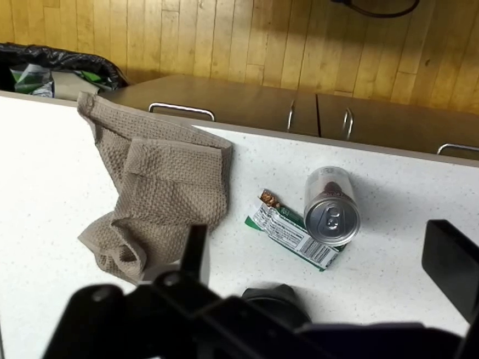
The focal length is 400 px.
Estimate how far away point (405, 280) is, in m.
0.53
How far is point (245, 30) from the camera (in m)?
1.31
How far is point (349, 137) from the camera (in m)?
0.70
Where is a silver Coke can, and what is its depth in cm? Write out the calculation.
Position in the image: (331, 215)
Edge pixels: (304, 212), (354, 200)
Span in the image = √((354 − 304)² + (212 − 200)²) = 51 px
Physical span ≈ 5.2 cm
Distance = focal length × physical span / span in the image = 400 × 5.2 / 51 = 40.8 cm
